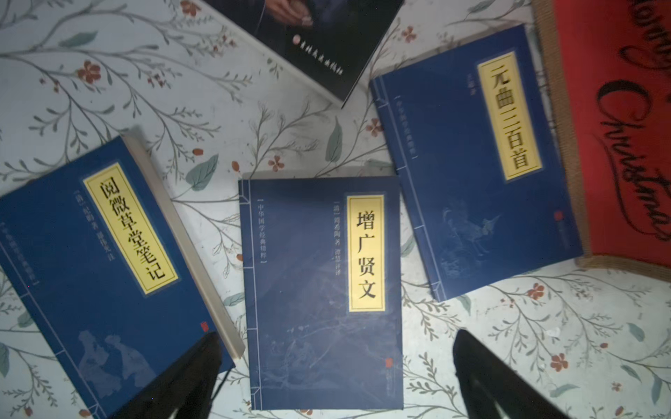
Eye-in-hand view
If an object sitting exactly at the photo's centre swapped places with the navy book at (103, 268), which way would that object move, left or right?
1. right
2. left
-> 2
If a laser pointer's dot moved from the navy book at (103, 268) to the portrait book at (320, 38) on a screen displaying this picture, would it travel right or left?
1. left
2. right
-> 2
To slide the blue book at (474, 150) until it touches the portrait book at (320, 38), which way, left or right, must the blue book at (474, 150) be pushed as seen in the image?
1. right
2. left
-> 2
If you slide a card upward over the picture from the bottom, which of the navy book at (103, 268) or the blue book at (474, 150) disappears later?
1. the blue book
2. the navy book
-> 1
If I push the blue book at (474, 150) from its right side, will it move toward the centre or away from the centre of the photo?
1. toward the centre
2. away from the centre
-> 1
